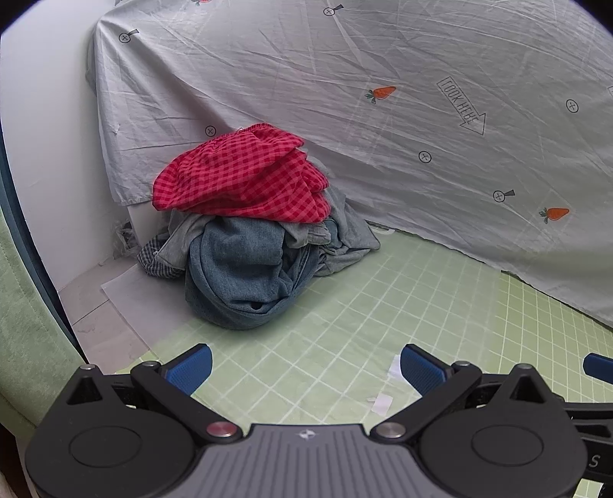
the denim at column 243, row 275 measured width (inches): 7
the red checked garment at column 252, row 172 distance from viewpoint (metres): 0.37
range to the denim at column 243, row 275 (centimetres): 40
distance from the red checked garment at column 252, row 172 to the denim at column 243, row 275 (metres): 0.15
